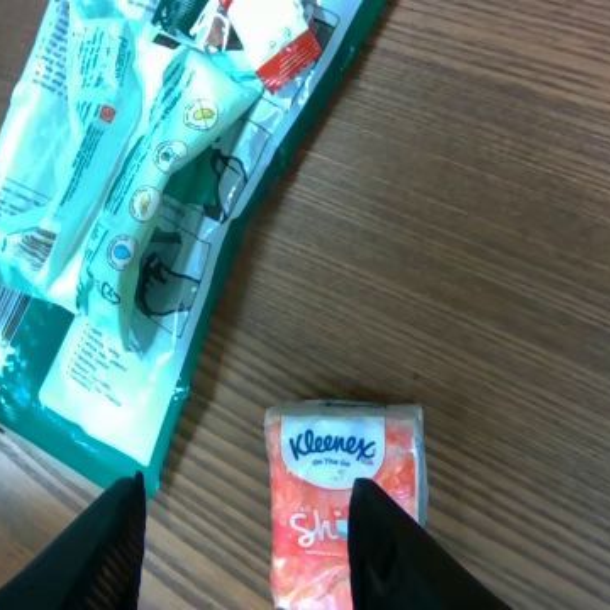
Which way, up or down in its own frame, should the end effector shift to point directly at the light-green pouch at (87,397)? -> Shift down.
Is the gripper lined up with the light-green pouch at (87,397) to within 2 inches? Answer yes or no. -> no
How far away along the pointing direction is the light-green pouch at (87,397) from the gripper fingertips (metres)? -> I'd say 0.125 metres.
